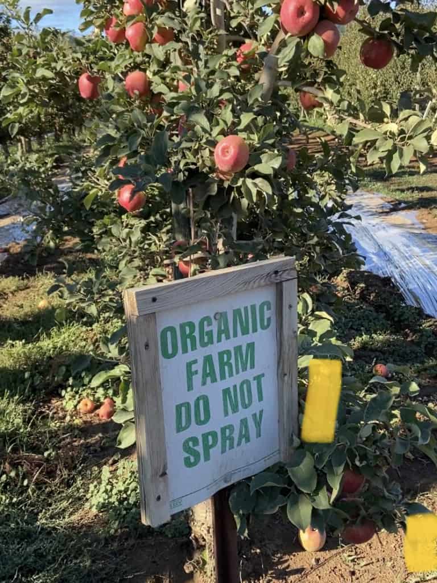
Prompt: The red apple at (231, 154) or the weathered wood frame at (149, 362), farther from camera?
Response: the red apple

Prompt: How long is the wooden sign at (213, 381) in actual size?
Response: 1.7 ft

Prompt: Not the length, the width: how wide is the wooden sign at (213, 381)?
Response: 1.1 ft

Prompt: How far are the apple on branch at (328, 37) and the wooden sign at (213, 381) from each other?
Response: 2.7 ft

